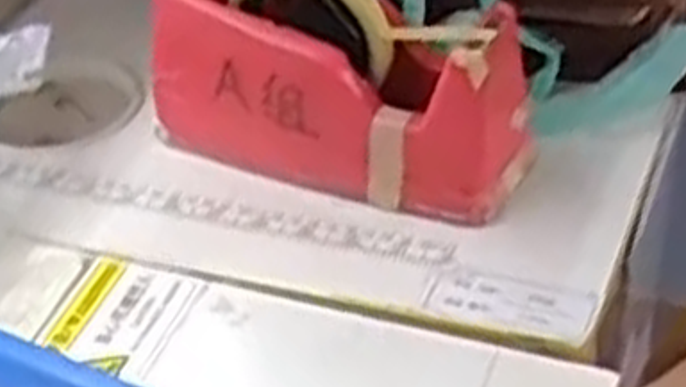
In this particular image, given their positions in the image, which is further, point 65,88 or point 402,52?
point 65,88

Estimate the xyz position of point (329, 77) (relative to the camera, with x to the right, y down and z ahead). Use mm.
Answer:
(-7, -57, 694)

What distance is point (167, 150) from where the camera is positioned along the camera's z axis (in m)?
0.765

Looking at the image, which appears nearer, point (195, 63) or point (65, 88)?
point (195, 63)

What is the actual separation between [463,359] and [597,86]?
21.3 cm

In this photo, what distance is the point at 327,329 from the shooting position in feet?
2.163

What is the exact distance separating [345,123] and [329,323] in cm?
10.5

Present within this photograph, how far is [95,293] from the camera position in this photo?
681 millimetres

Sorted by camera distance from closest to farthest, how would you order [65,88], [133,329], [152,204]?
[133,329]
[152,204]
[65,88]

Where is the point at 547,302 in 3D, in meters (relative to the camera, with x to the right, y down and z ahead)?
(0.096, 0.051, 0.657)

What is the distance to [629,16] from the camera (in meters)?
0.749

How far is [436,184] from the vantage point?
2.274 ft

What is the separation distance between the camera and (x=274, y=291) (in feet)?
2.206

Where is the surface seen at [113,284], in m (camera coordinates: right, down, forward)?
(-0.113, 0.045, 0.683)

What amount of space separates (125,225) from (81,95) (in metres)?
0.143

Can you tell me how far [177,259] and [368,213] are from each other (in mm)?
100

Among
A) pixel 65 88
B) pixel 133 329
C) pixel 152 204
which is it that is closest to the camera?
pixel 133 329

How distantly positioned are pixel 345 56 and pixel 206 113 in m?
0.090

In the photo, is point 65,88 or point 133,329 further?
point 65,88

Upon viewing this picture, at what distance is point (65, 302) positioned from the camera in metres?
0.683

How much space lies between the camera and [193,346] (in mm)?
660

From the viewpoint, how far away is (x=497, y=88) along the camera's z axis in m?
0.677

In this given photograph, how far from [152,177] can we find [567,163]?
0.226 m
